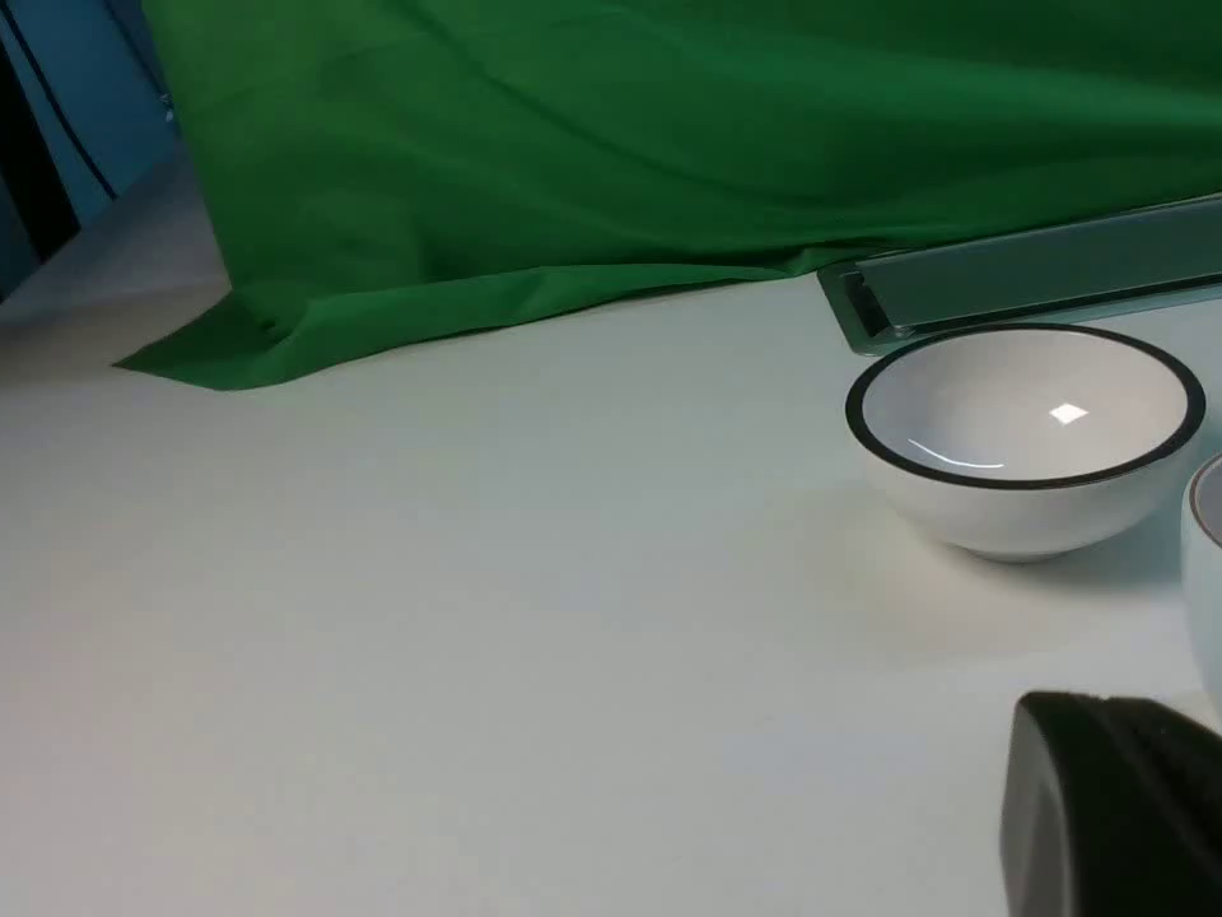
Could a parallel gripper set to 0.17 m close around the bowl at (1021,422)? Answer in JSON. -> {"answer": true}
please estimate depth for the bowl at (1021,422)
In m, please. Answer in JSON. -> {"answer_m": 0.425}
